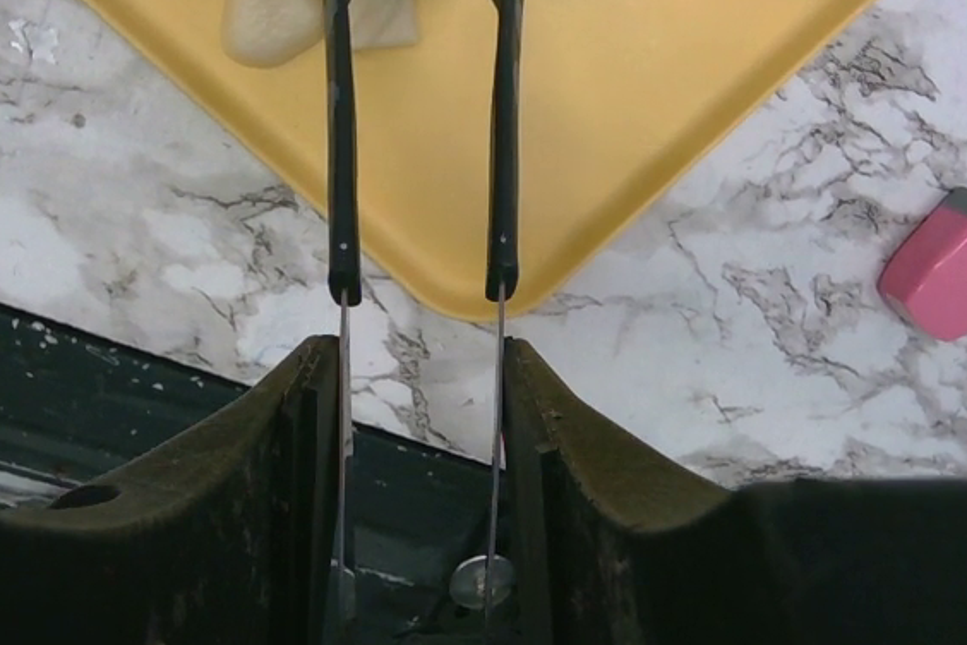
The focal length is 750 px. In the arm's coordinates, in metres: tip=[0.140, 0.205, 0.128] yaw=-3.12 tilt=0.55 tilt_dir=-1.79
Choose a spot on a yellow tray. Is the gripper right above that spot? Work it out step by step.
Yellow tray: at (672, 24)
Spot straight below the gripper: (384, 204)
Offset right in the picture ≈ 0.098 m
Offset up in the picture ≈ 0.059 m
Picture right, in the arm's axes = (cos(yaw), sin(yaw)) = (cos(-3.12), sin(-3.12)) = (-1.000, -0.022)
Picture up, in the arm's axes = (-sin(yaw), cos(yaw)) = (0.022, -1.000)
Move = offset right * picture right + offset up * picture up = 0.098 * (-1.000, -0.022) + 0.059 * (0.022, -1.000) = (-0.097, -0.061) m
New position = tip + move = (0.140, 0.205) + (-0.097, -0.061) = (0.043, 0.144) m
Length of the move = sqrt((-0.097)^2 + (-0.061)^2) = 0.115 m
Lined up (within 0.02 m)? 0.115 >= 0.02, so no
